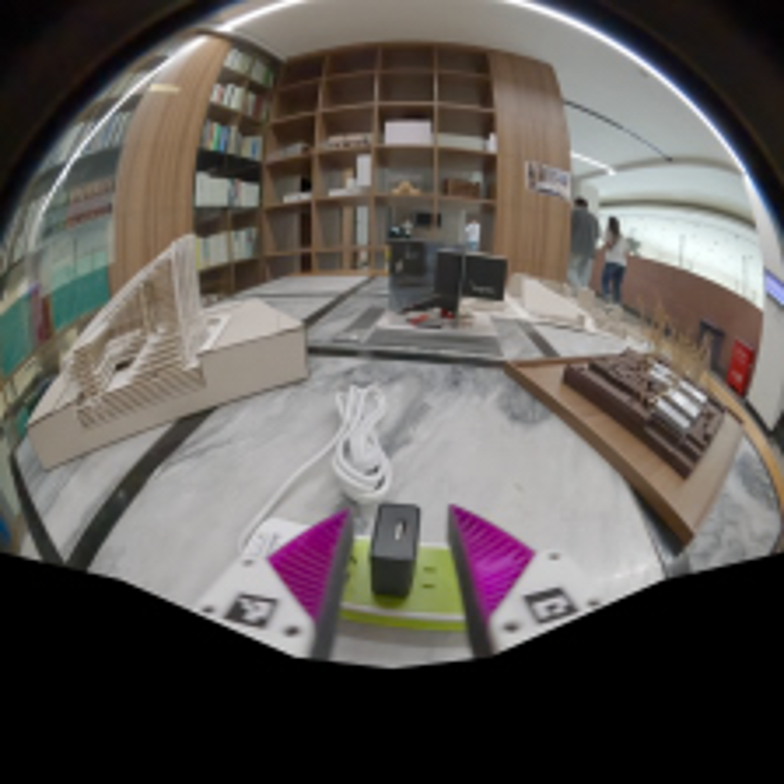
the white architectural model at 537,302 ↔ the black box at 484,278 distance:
503 millimeters.
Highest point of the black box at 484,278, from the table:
185 millimeters.
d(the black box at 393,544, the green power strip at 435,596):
60 millimeters.
